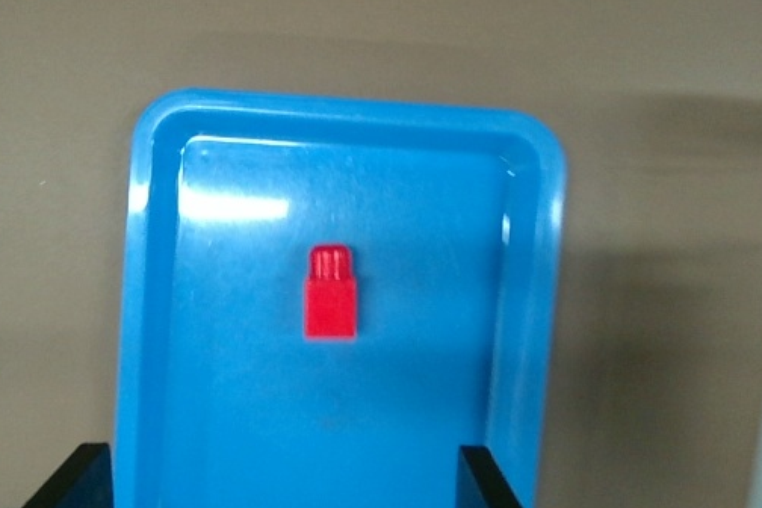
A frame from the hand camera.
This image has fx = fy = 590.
- What's the forward offset of the blue tray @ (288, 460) from the fingertips along the tool axis?
- 225 mm.
